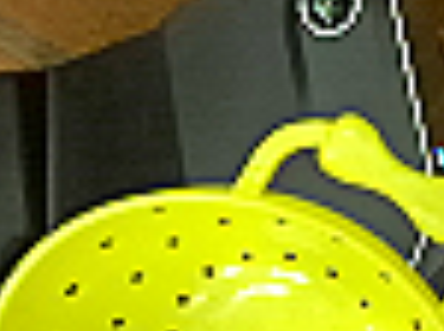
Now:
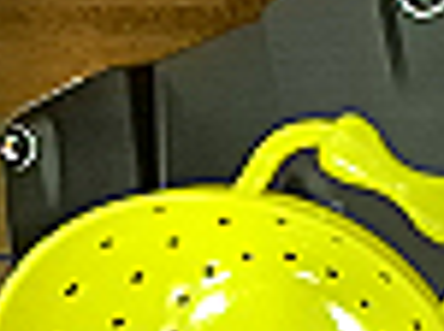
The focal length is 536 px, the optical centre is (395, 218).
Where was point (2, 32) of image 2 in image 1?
out of view
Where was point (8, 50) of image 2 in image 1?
out of view
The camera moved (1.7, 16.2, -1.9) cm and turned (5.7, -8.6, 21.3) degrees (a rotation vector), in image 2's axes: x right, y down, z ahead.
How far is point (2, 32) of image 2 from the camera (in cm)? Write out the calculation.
Same point in image 1: out of view, so can't triangulate
Estimated depth ≈ 105.0 cm
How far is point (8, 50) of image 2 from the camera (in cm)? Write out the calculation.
Same point in image 1: out of view, so can't triangulate
Estimated depth ≈ 104.7 cm
